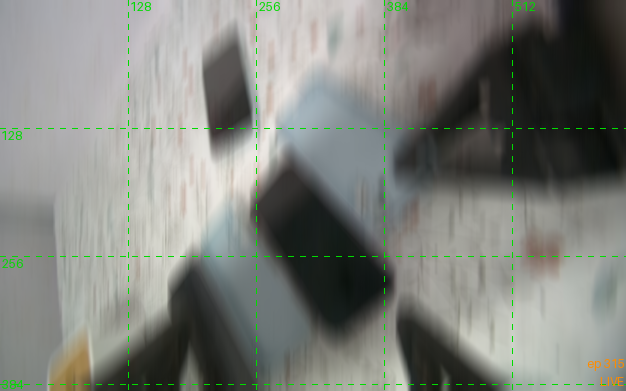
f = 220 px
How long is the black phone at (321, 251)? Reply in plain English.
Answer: At its longest, the black phone at (321, 251) measures roughly 14.5 cm.
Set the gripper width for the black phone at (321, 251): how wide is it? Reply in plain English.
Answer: The breadth of the black phone at (321, 251) is about 7.2 cm.
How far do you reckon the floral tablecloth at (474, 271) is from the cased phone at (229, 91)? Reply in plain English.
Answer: Measured point to point, the floral tablecloth at (474, 271) and the cased phone at (229, 91) are 29.3 cm apart.
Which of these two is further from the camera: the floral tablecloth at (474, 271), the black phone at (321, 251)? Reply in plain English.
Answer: Of the two, the floral tablecloth at (474, 271) and the black phone at (321, 251), the farther is the black phone.
